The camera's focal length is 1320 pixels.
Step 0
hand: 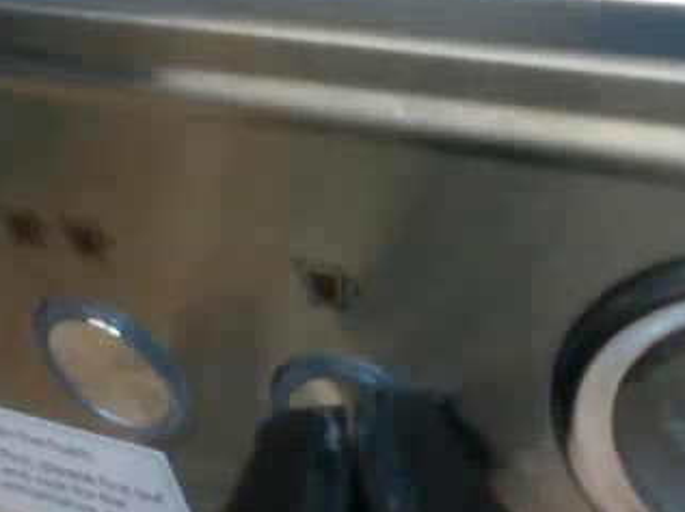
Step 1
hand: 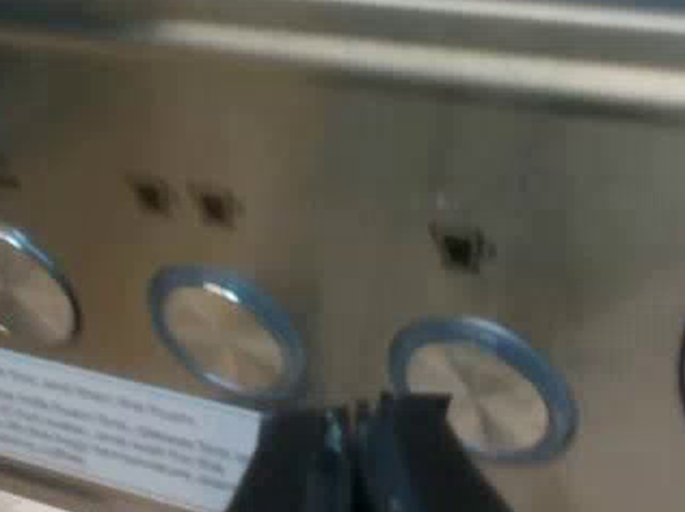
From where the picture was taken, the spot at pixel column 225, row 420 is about 6.2 in away.
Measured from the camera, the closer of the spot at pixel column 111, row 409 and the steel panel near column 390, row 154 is the steel panel near column 390, row 154.
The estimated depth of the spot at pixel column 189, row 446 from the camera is 6.5 in.
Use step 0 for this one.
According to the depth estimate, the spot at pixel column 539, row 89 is 3.7 in from the camera.
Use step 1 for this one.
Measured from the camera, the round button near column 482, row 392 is 5.2 in away.
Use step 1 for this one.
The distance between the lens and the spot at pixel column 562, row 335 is 4.8 in.
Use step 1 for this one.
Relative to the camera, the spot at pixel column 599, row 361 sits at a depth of 4.8 in.
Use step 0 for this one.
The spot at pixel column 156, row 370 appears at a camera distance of 5.4 in.
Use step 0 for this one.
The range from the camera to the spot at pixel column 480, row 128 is 3.8 in.
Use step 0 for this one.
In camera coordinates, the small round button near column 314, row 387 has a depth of 5.0 in.
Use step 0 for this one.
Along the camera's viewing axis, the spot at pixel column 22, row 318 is 5.6 in out.
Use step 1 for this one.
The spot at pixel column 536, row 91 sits 4.1 in from the camera.
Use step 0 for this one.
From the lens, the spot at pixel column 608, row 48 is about 3.5 in away.
